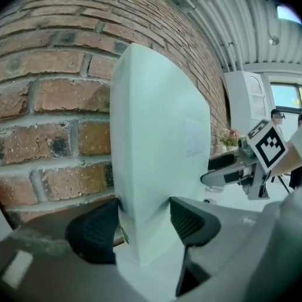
Prompt: Quick one: depth of the point at <163, 114> (m)? Roughly is fine.
Response: I'd estimate 0.08 metres.

Prompt: Estimate the distance that separates the point at <164, 184> and the point at <212, 184>. [m] Roughly is fine.
Response: I'd say 0.14 metres.

Prompt: Let me know the depth of the point at <171, 121>. [m] Roughly is fine.
Response: 0.09 metres, roughly.

